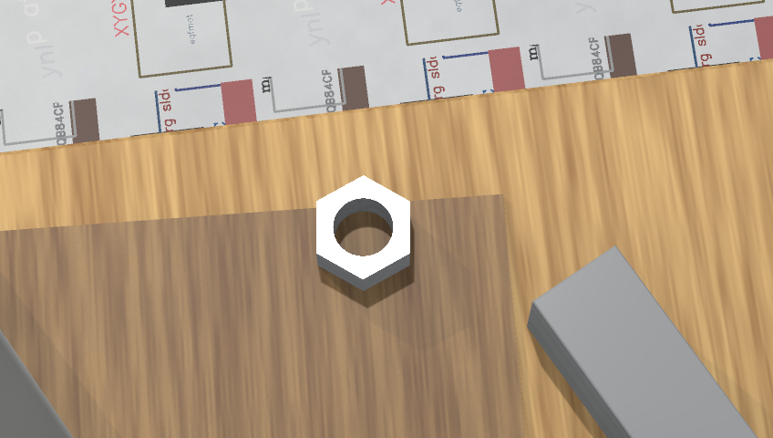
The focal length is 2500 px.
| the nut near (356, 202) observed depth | 86.7cm |
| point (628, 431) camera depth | 82.3cm |
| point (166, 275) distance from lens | 87.4cm |
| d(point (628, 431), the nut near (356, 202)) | 12.5cm |
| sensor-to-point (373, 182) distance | 86.5cm |
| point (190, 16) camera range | 157.6cm |
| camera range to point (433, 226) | 87.8cm |
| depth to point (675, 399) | 82.6cm |
